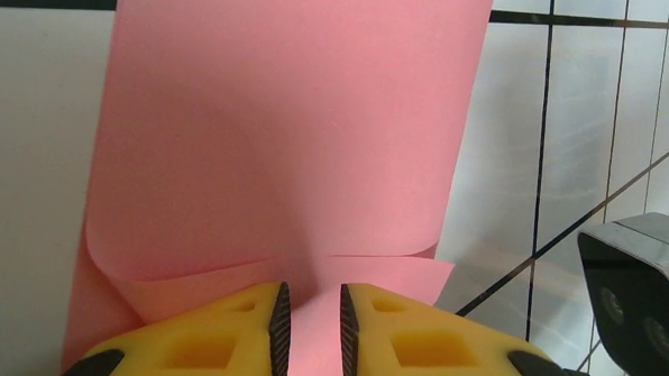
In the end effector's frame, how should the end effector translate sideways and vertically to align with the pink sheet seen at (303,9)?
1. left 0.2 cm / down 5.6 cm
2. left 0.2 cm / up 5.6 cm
2
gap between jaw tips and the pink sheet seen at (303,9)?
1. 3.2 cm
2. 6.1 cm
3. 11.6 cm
2
